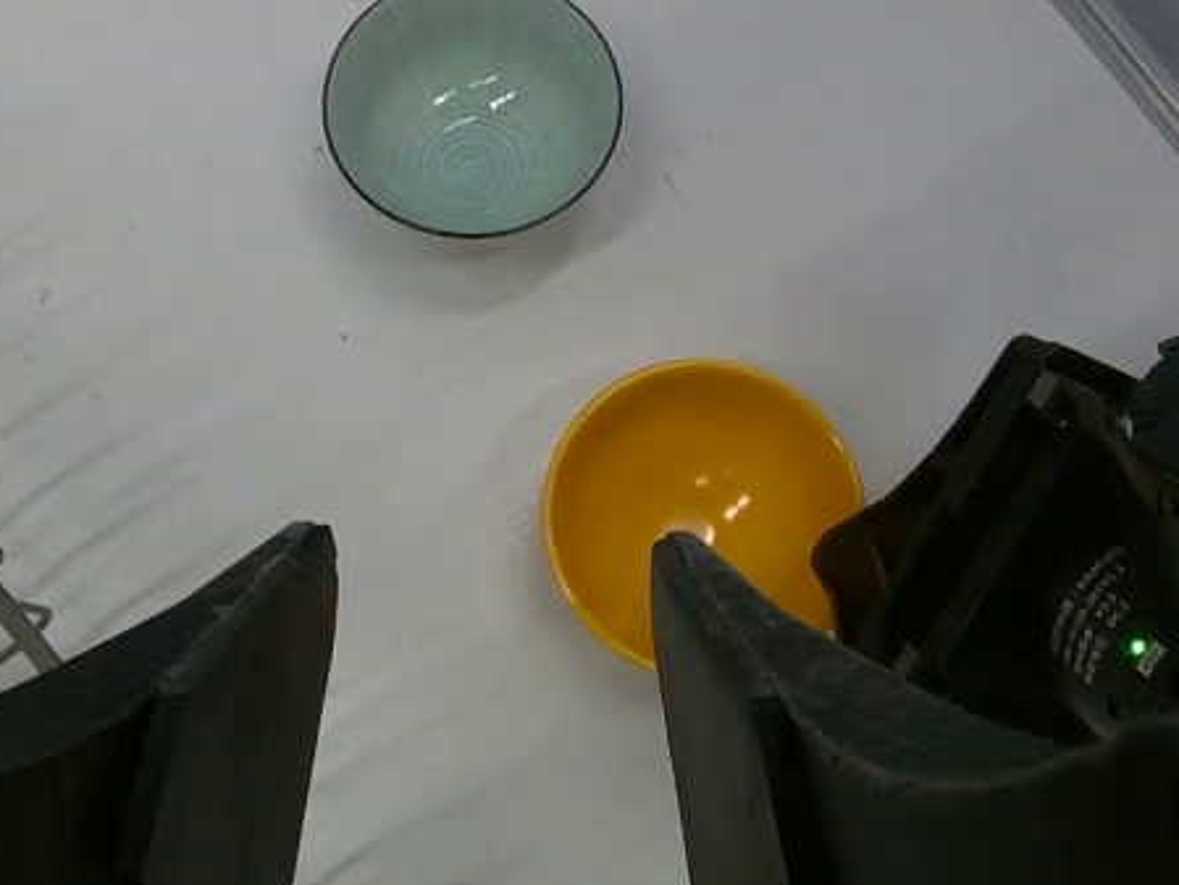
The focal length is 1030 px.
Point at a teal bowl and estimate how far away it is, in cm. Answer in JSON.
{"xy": [471, 90], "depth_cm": 41.9}
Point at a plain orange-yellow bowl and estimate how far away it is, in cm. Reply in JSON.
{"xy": [705, 447], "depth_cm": 38.3}
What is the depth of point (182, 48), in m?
0.447
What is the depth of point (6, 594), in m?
0.364
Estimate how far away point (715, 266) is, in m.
0.431
